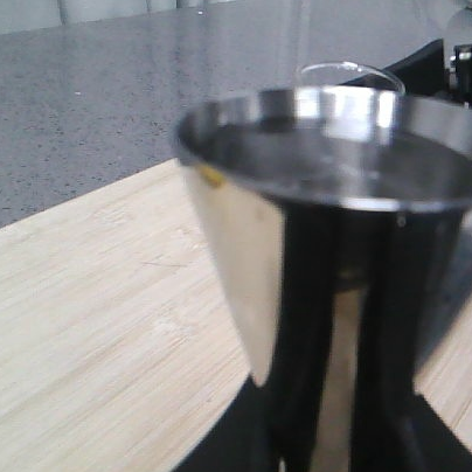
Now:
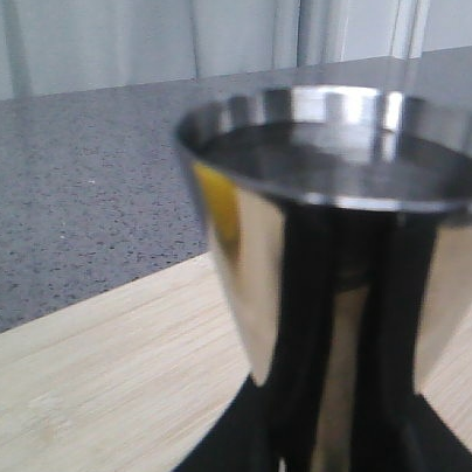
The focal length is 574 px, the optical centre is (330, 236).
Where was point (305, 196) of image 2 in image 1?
moved
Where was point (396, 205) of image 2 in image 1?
moved
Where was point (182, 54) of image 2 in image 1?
[43, 0]
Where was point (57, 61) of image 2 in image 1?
out of view
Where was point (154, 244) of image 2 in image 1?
out of view
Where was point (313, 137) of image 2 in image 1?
moved
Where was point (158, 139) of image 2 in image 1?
[6, 97]
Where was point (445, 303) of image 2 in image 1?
moved
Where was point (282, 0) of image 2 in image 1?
out of view
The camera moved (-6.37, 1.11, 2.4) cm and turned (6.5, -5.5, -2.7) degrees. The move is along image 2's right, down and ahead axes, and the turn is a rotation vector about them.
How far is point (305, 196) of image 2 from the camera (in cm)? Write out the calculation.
Same point in image 1: it moved, so can't triangulate
Depth by eye: about 5.8 cm
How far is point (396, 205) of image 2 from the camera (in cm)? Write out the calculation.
Same point in image 1: it moved, so can't triangulate
Depth by eye: about 5.7 cm
